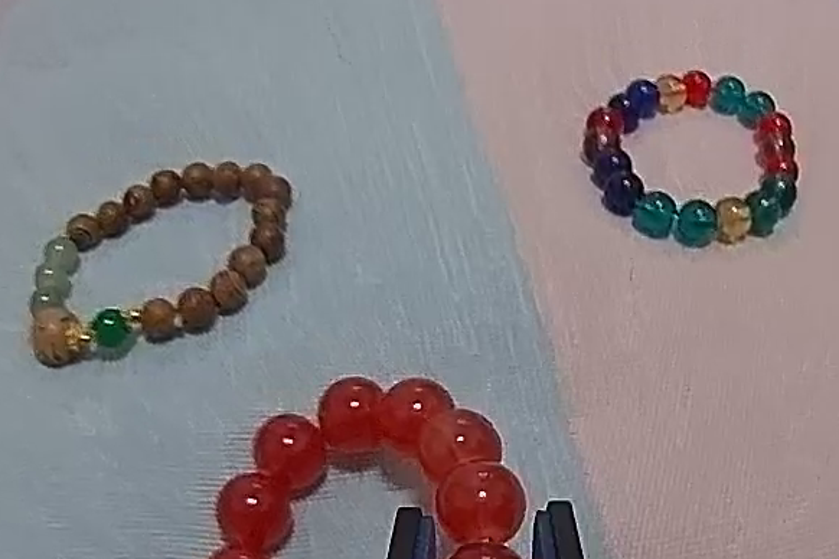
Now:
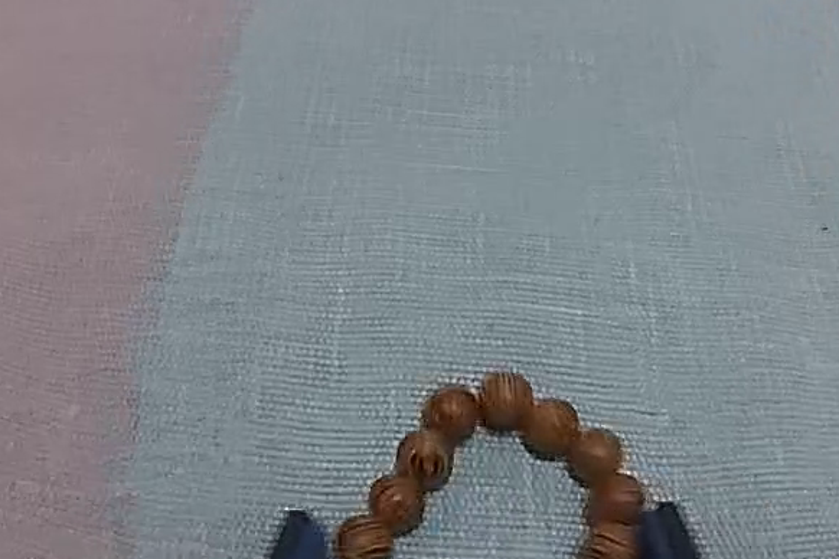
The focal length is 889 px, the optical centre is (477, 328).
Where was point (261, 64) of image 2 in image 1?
[14, 39]
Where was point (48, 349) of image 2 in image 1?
out of view
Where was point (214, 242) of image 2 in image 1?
out of view
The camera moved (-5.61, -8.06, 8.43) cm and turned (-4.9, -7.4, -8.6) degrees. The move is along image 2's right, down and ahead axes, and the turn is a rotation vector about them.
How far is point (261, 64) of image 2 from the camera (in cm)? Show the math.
In image 1: (14, 39)
Lens distortion: too large to triangulate
Depth by eye: about 17.0 cm
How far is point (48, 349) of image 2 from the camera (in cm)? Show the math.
In image 1: out of view, so can't triangulate
Depth by eye: about 13.0 cm
